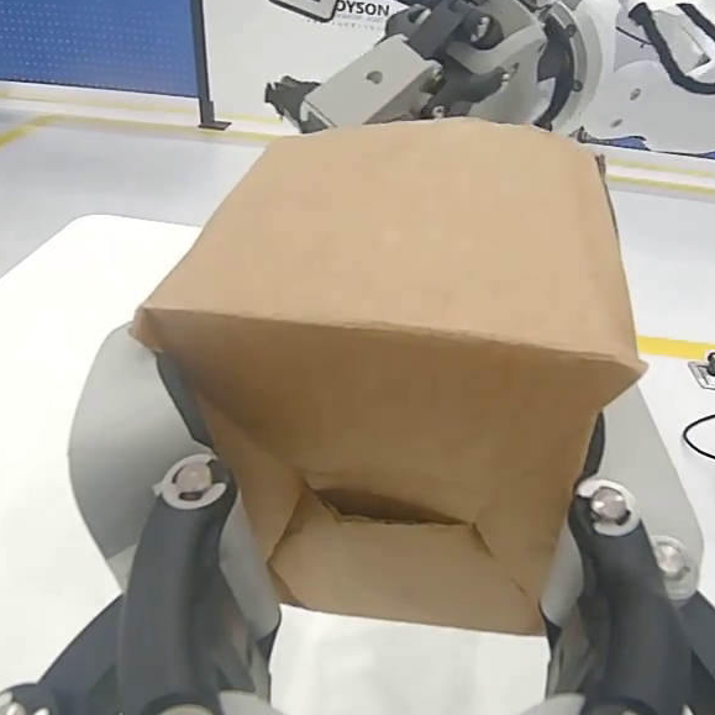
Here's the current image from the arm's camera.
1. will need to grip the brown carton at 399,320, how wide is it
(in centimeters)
7.6 centimeters.
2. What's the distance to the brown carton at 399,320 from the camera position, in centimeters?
8.7 centimeters.
